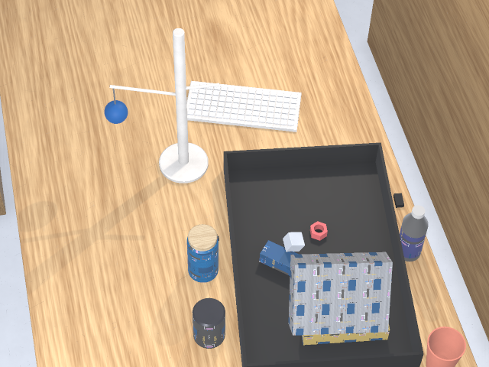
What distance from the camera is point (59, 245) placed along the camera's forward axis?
2.714 meters

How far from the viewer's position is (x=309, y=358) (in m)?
2.541

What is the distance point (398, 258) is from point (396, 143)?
1.135m

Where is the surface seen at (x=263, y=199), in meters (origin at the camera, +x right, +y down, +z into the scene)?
(0.047, 0.041, 2.801)

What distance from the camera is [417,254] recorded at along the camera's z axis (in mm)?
2689

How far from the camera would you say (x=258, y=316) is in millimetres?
2603

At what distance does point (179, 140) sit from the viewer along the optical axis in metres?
2.772

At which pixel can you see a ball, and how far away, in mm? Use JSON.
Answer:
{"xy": [115, 112], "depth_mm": 2652}

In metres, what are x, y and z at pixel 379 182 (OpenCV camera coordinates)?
(0.344, -0.003, 2.841)

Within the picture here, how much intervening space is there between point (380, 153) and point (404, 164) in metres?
0.901

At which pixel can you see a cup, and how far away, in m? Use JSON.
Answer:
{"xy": [445, 347], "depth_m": 2.530}

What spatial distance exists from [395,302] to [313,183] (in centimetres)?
38.9

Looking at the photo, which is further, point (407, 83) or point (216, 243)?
point (407, 83)

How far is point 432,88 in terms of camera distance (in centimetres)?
340.6

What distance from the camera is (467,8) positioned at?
3.005m

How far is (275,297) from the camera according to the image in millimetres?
2634

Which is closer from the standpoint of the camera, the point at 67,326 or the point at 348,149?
the point at 67,326

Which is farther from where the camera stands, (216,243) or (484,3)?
(484,3)

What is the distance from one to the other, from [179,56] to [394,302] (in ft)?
2.516
